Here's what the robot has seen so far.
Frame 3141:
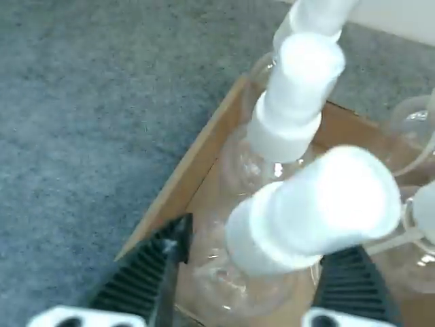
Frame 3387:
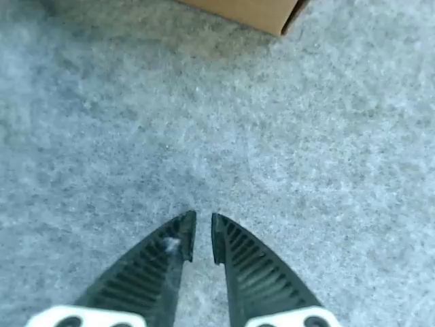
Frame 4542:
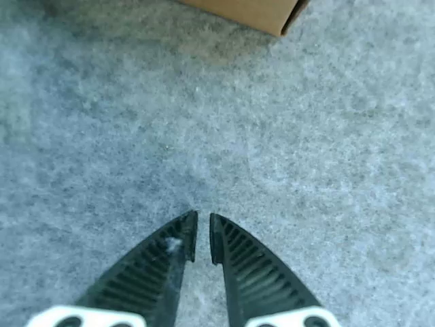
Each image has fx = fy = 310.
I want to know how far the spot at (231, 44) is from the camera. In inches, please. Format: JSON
{"answer_in": 5.6}
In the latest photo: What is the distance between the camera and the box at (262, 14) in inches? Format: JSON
{"answer_in": 5.3}
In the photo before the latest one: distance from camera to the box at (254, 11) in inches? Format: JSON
{"answer_in": 5.3}
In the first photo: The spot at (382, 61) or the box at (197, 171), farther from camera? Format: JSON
{"answer": "spot at (382, 61)"}
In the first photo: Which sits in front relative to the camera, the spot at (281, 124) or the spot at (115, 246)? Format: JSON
{"answer": "spot at (281, 124)"}
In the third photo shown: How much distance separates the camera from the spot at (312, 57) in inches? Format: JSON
{"answer_in": 5.7}
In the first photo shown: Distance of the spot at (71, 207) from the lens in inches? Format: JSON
{"answer_in": 8.2}
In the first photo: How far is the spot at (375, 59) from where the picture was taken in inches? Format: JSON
{"answer_in": 11.4}
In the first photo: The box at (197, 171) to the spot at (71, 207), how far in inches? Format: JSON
{"answer_in": 3.5}
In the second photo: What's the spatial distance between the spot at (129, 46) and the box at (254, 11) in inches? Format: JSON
{"answer_in": 2.3}
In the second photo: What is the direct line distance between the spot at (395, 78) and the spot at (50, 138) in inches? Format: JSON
{"answer_in": 6.3}
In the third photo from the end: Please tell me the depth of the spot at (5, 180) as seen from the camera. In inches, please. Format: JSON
{"answer_in": 8.4}
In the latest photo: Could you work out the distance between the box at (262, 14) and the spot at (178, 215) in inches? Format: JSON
{"answer_in": 3.7}
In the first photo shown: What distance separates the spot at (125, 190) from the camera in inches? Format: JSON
{"answer_in": 8.5}
